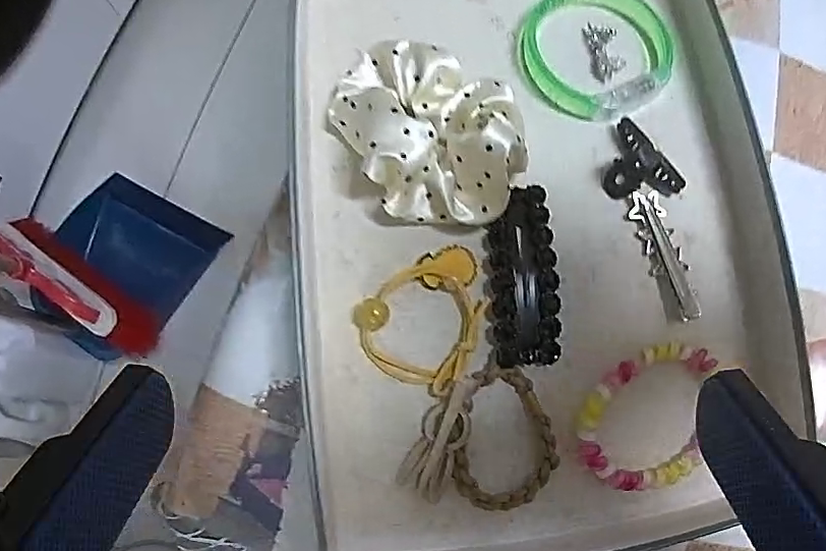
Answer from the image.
<question>Is the black beaded snap clip less wide than 20 mm?
(a) Yes
(b) No</question>
<answer>b</answer>
<question>Tell me whether the shallow white cardboard tray at pixel x=750, y=147 is left or right of the black beaded snap clip in the image.
(a) left
(b) right</question>
<answer>b</answer>
<question>What vertical direction in the picture is the black beaded snap clip from the shallow white cardboard tray at pixel x=750, y=147, up or down?
(a) up
(b) down</question>
<answer>b</answer>
